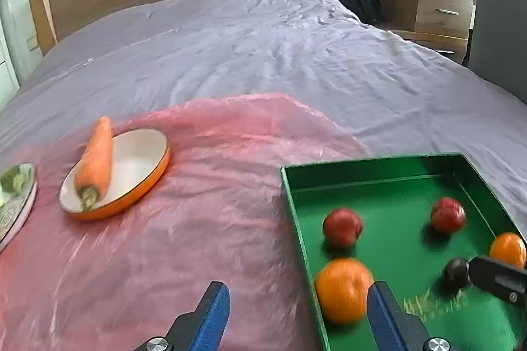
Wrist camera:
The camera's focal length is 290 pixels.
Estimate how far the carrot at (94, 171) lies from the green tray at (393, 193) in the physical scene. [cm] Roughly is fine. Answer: Estimated: 34 cm.
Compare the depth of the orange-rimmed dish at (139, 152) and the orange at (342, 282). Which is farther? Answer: Farther: the orange-rimmed dish
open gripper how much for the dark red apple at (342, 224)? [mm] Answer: I'd say 31 mm.
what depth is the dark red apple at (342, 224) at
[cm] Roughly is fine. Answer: It's roughly 24 cm from the lens.
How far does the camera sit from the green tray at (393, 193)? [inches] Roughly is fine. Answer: I'd say 12 in.
